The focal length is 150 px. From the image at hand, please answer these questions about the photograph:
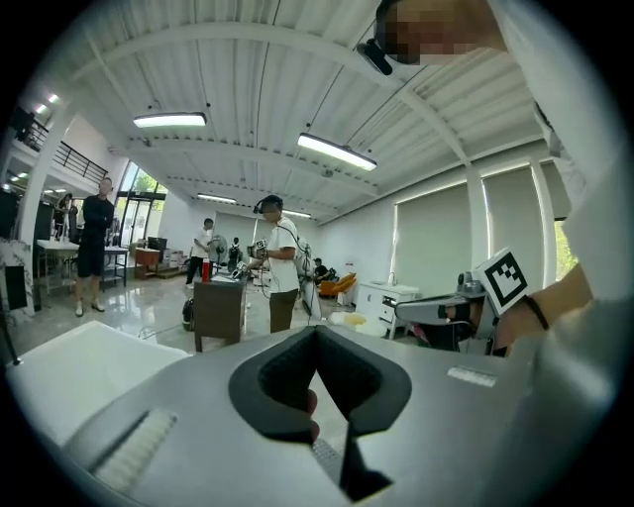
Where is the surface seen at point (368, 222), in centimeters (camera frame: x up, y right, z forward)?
(81.7, 135.4, 383.2)

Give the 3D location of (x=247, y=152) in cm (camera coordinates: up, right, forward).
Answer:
(174.0, -121.0, 219.0)

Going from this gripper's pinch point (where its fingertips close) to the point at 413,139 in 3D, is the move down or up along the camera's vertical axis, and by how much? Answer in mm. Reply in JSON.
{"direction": "up", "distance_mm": 1671}

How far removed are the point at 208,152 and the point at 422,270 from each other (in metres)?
4.388

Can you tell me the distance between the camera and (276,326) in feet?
4.050

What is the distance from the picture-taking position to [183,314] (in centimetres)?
144.6

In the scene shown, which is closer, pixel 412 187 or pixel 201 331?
pixel 201 331

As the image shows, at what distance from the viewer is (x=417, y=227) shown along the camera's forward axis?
2.614 meters

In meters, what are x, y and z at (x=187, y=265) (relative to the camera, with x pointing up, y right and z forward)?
(-0.444, -4.432, 4.221)

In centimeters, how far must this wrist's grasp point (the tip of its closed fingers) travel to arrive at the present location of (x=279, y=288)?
115.7

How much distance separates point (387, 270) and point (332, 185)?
2.379m

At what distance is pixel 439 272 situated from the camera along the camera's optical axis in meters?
2.146

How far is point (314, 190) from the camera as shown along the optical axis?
12.613 feet

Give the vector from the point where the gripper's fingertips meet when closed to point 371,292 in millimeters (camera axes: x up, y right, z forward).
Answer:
(-674, 998, 2504)

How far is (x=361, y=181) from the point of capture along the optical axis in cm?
299.3

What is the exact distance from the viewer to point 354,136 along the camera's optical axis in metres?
1.813

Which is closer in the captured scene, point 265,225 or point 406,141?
point 406,141

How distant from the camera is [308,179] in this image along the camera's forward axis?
129.75 inches

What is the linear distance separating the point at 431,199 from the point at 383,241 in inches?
53.23

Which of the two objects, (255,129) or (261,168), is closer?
(255,129)

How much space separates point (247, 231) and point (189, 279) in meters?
2.521

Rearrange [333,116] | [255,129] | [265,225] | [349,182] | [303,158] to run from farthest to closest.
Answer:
1. [265,225]
2. [349,182]
3. [303,158]
4. [255,129]
5. [333,116]

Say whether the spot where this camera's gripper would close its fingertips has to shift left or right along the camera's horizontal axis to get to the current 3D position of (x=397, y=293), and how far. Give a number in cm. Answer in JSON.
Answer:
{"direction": "right", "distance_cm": 123.1}

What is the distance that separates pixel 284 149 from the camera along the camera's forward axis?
226.6 cm

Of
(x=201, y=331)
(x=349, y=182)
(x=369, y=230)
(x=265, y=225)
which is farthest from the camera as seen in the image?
(x=265, y=225)

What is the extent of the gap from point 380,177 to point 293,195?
250.3 centimetres

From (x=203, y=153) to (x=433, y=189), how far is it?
4.505m
